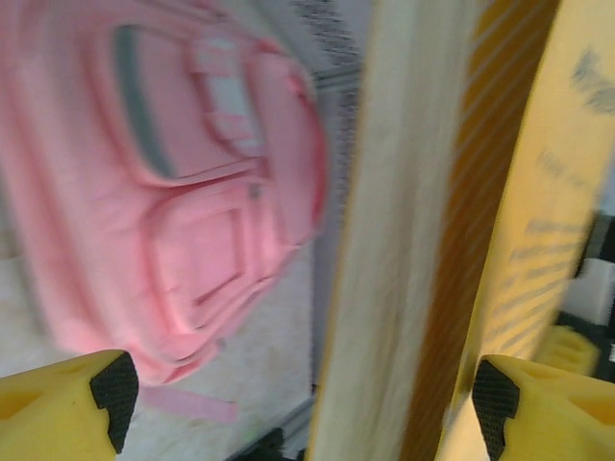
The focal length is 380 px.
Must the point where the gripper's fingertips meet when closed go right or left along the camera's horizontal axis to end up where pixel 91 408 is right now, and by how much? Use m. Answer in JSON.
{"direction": "left", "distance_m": 0.044}

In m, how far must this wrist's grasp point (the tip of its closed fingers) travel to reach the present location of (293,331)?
0.65

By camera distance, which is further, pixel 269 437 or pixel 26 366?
pixel 269 437

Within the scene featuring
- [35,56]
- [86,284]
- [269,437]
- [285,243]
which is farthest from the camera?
[269,437]

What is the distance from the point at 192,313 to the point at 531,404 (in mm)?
262

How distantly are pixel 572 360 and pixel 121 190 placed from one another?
268mm

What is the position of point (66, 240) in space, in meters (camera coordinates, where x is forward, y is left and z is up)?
(0.255, 0.160, -0.005)

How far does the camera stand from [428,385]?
0.09 meters

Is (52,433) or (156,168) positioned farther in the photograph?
(156,168)

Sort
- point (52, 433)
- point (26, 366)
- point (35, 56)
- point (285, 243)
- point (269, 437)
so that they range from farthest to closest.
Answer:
point (269, 437) → point (285, 243) → point (26, 366) → point (35, 56) → point (52, 433)

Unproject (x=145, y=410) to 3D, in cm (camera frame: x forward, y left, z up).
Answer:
(39.8, 16.5, -18.8)

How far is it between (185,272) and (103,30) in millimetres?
171

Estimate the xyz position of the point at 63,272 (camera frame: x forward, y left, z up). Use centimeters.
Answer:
(26.8, 17.0, -2.8)

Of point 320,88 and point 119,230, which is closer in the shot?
point 119,230

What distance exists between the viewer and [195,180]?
0.30 metres

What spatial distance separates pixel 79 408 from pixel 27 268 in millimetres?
281

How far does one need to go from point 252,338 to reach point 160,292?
0.34 metres

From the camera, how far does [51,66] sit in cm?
21.7

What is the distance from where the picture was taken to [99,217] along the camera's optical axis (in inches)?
9.48

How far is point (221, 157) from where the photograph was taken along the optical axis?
0.33 m

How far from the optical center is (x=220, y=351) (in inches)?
20.38

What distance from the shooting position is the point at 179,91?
286mm

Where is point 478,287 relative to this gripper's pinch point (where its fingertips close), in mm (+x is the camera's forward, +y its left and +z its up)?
(-7, -40, 22)

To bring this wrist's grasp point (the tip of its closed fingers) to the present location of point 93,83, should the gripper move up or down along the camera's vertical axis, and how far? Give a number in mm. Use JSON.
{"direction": "up", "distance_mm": 126}

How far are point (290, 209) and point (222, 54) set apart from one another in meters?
0.17

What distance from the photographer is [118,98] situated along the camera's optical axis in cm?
24.2

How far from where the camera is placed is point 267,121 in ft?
1.29
